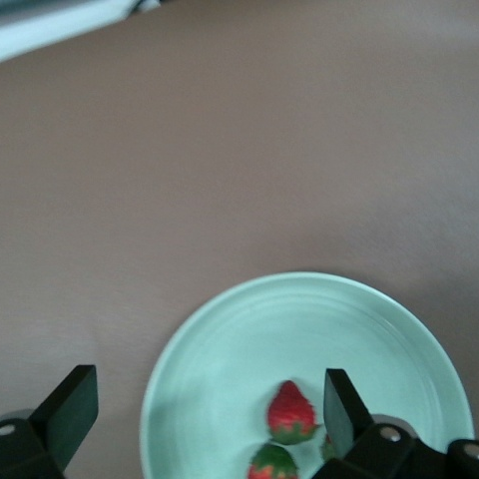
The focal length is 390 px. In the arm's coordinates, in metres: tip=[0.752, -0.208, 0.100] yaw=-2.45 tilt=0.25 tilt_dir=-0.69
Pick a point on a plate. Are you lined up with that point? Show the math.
Plate: at (214, 350)
Where the gripper would land: (228, 358)
Gap right in the image: about -0.010 m
Gap up in the image: about 0.005 m
Image right, in the arm's axes = (cos(yaw), sin(yaw)) = (cos(-2.45), sin(-2.45)) = (-0.770, -0.638)
Image up, in the arm's axes = (-sin(yaw), cos(yaw)) = (0.638, -0.770)
Move = gap right * image right + gap up * image up = -0.010 * (-0.770, -0.638) + 0.005 * (0.638, -0.770) = (0.011, 0.003) m
New position = tip + move = (0.752, -0.208) + (0.011, 0.003) = (0.763, -0.205) m
Length of the move = sqrt(0.011^2 + 0.003^2) = 0.011 m
Lined up (within 0.02 m)? 0.011 < 0.02, so yes
